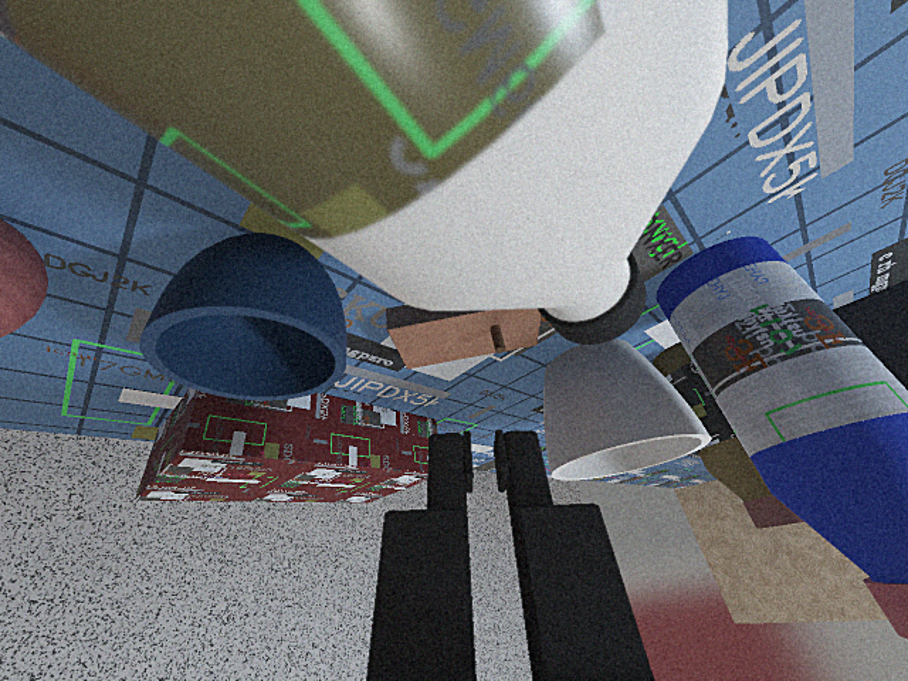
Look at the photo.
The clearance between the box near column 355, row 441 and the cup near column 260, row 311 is 0.055 meters.
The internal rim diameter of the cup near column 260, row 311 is 0.047 meters.
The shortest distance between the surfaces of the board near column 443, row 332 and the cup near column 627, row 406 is 0.036 meters.
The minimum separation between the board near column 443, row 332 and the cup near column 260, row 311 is 0.023 meters.
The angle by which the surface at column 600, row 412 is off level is 81 deg.
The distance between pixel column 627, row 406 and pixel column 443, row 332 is 0.097 meters.
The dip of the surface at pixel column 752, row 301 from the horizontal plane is 90 deg.
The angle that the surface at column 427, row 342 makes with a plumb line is 90 deg.
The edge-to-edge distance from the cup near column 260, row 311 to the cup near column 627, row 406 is 0.120 meters.
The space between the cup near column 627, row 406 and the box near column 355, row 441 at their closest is 0.079 meters.
